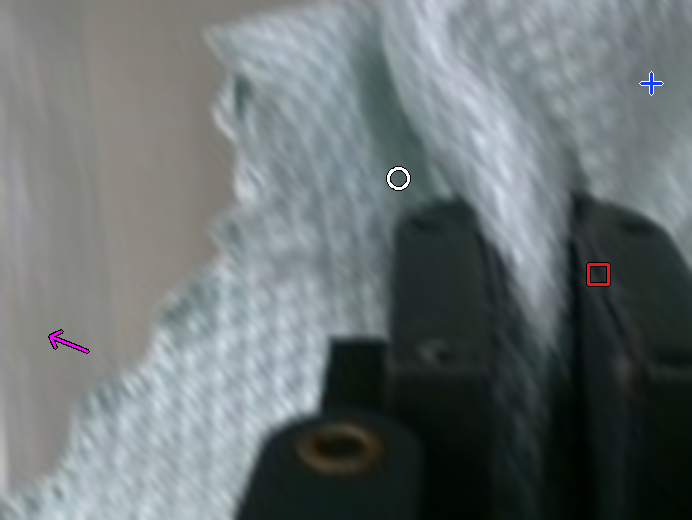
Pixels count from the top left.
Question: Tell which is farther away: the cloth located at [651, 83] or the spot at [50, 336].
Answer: The spot at [50, 336]

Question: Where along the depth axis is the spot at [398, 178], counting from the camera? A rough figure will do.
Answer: Roughly 0.16 m

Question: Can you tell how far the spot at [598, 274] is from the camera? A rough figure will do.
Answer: Roughly 0.09 m

